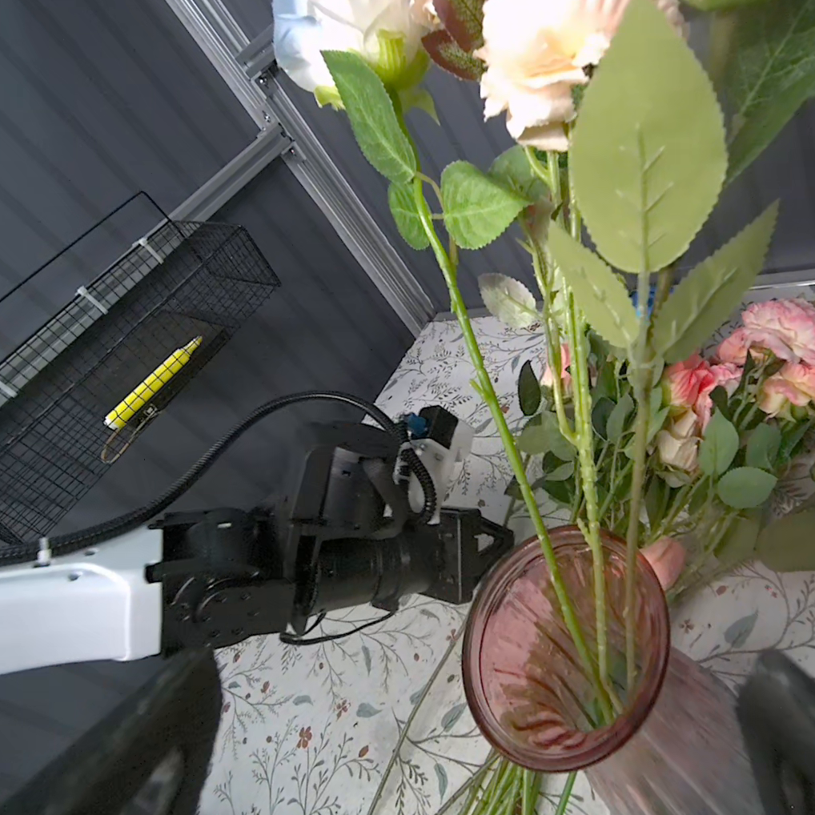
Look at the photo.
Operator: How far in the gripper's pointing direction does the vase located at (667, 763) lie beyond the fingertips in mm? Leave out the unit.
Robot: 93
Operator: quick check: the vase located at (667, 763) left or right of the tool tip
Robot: right
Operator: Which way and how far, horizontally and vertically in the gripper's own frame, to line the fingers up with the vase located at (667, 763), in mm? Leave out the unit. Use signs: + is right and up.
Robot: (86, -184)
